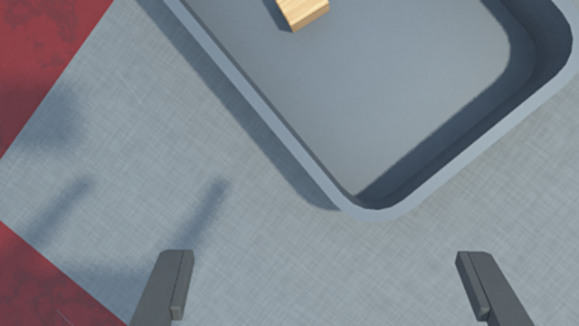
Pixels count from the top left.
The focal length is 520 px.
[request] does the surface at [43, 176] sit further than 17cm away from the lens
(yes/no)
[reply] yes
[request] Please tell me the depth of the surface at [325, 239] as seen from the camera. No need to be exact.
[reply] 36cm
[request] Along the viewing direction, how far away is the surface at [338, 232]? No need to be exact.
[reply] 36cm
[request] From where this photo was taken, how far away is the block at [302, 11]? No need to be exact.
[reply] 33cm
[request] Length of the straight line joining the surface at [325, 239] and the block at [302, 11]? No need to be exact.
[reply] 15cm
